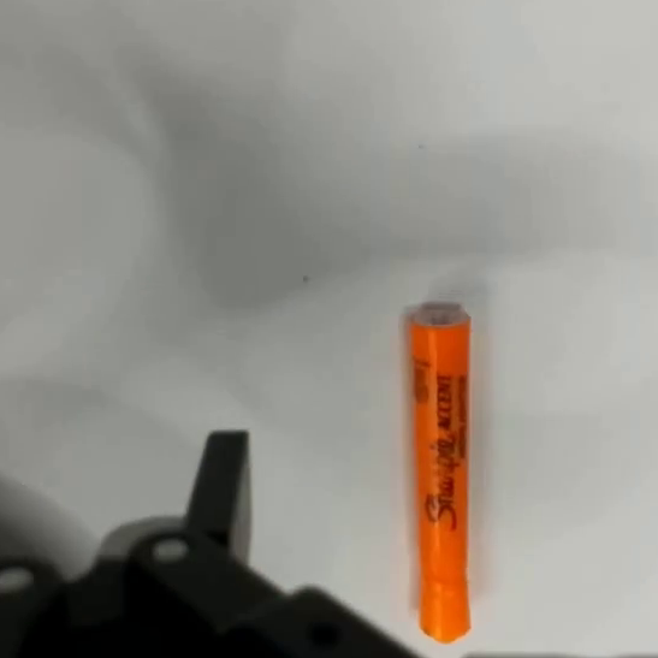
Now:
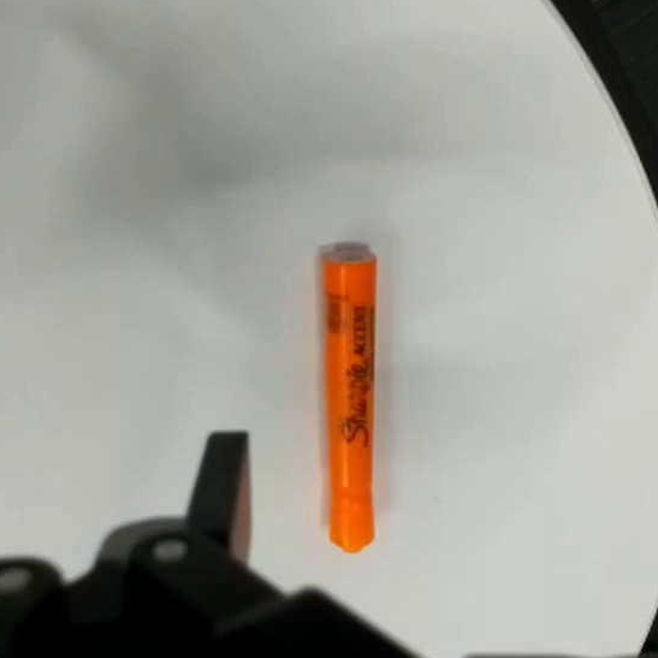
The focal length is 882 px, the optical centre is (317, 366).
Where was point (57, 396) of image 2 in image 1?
[578, 108]
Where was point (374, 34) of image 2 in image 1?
out of view
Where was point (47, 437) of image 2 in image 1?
[560, 166]
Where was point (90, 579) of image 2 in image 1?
on the gripper
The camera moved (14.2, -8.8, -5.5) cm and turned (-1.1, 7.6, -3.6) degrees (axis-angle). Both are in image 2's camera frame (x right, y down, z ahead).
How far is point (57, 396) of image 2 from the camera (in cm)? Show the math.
Same point in image 1: (578, 108)
Lens distortion: small
With the camera's turn undone = (578, 108) rotated by (1.1, -7.6, 3.6) degrees = (472, 111)
Parallax in x = 472 − 57 = 415 px
Pixels from centre = 472 − 317 = 155 px
Depth = (focal length × move right − pixels from centre × move ahead) / parallax = (882 × 14.2 − 155 × (-5.5)) / 415 = (12524.4 − (-852.5)) / 415 = 13376.9 / 415 = 32.2 cm
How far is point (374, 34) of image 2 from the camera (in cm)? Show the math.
Same point in image 1: out of view, so can't triangulate
Depth ≈ 27.8 cm
